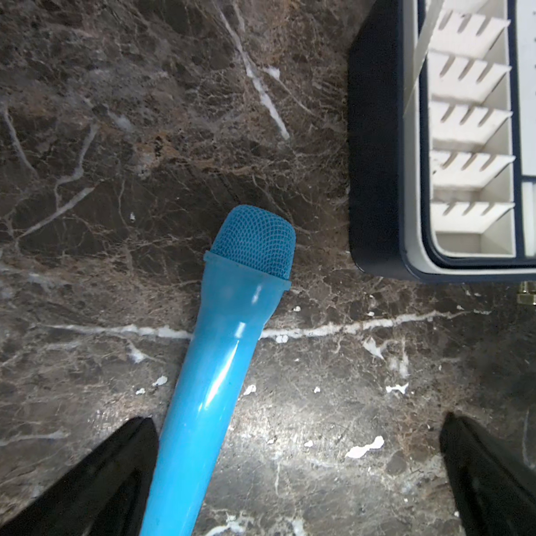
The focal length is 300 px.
Measured only along the gripper's pointing direction, how far away from the fingertips is the small brass clasp at column 527, row 292? Answer in a sentence.
The approach depth from the fingertips to the small brass clasp at column 527, row 292 is about 148 millimeters.
How far must the arm move sideways so the gripper is aligned with the small brass clasp at column 527, row 292? Answer in a sentence.
Lining my fingers up with the small brass clasp at column 527, row 292 takes a sideways move of 189 millimeters right.
